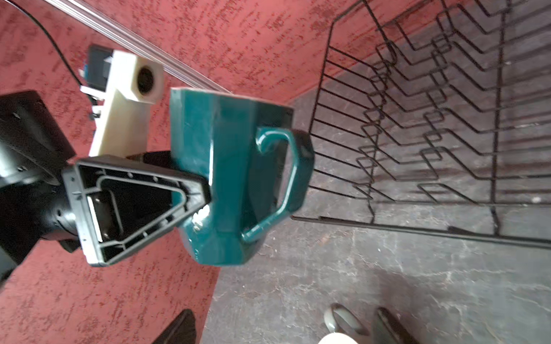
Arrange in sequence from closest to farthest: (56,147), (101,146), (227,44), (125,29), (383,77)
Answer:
(101,146) < (56,147) < (383,77) < (227,44) < (125,29)

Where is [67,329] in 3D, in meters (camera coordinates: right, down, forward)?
(-0.490, 0.350, 0.571)

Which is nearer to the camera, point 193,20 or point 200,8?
point 200,8

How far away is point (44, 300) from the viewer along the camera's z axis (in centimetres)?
55.5

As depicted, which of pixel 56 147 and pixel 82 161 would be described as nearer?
pixel 82 161

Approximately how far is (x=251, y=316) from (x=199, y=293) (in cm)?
28.7

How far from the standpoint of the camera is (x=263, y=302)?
0.508 metres

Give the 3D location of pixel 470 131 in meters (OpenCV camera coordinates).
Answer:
(0.239, -0.046, 0.297)

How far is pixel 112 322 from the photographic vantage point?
24.30 inches

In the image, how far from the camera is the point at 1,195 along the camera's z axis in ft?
0.693

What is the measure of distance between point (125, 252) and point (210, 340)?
0.606m

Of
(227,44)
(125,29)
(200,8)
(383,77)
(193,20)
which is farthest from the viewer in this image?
(125,29)

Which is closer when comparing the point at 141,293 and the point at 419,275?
the point at 419,275

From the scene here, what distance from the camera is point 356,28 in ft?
1.588

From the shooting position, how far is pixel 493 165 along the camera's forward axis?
0.854 ft

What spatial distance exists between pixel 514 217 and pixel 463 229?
45mm

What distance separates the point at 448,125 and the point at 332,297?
285mm

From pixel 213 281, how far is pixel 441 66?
2.503ft

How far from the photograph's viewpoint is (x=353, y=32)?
19.40 inches

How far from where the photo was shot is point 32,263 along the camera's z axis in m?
0.550

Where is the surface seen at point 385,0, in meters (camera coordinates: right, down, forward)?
(0.186, -0.269, 0.420)

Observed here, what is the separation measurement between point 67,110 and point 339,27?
65.8 centimetres

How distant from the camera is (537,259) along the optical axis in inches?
8.50
